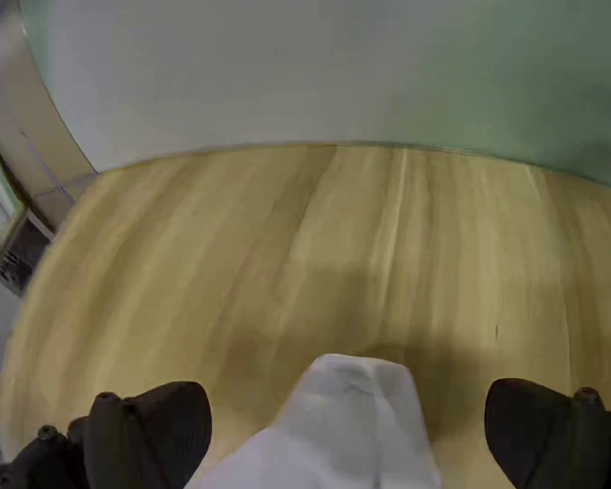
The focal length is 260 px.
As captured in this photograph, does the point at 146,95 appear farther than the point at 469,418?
Yes

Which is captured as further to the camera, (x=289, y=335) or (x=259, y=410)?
(x=289, y=335)

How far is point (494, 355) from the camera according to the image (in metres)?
0.112

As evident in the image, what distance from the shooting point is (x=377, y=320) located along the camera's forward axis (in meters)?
0.145

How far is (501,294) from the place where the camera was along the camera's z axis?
13.2cm

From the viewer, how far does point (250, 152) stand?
0.294m

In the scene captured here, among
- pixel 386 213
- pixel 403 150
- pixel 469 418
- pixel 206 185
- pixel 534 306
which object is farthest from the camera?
pixel 206 185

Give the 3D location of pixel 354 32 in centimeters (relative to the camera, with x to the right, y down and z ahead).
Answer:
(3.4, -18.7, 17.7)

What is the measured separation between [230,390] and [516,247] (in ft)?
0.724

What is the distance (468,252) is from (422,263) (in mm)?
36

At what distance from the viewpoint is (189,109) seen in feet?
0.955

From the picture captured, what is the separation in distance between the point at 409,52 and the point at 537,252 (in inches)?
7.82

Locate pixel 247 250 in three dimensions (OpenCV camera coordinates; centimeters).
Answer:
(-4.6, 0.4, 20.3)

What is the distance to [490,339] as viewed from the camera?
11.9 centimetres

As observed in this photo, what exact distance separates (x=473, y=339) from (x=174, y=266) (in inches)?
9.24

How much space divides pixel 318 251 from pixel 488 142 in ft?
0.692

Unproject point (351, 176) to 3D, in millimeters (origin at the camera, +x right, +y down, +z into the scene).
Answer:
(40, -62, 226)

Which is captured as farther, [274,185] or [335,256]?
[274,185]

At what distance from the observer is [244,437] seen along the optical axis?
0.121 m

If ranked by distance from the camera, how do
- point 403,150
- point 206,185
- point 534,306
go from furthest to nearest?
point 206,185, point 403,150, point 534,306

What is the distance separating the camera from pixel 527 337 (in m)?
0.110

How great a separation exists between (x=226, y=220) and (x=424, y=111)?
21.5 cm

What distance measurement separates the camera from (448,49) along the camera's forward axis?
0.158m
